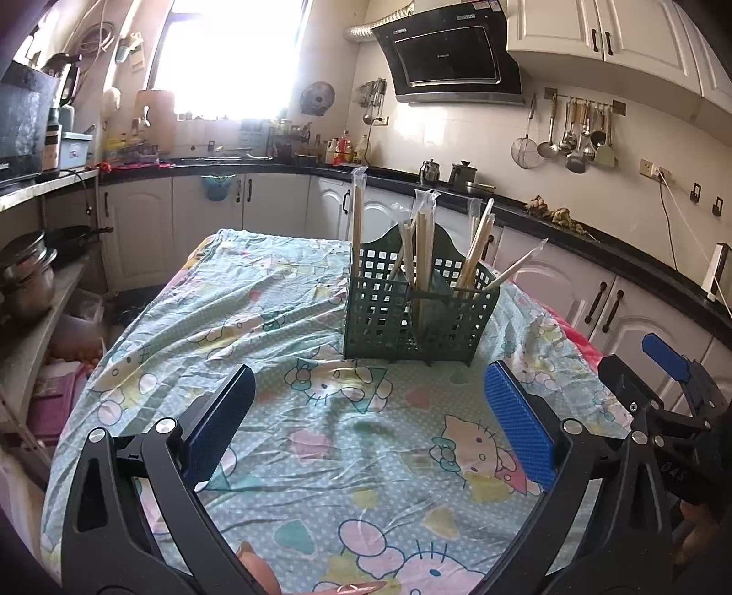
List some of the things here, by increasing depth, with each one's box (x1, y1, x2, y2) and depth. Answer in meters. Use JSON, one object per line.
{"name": "wrapped disposable chopsticks", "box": [413, 192, 436, 336], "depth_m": 0.247}
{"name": "dark green plastic basket", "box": [344, 225, 500, 365], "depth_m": 0.316}
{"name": "hanging ladle", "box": [538, 94, 560, 159], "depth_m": 1.004}
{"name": "metal strainer", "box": [511, 94, 541, 169], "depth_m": 1.093}
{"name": "blue hanging basket", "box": [201, 175, 236, 202], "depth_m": 1.210}
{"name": "wooden cutting board", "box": [133, 90, 177, 153], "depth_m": 1.211}
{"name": "stainless steel pot", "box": [448, 161, 478, 192], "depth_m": 1.287}

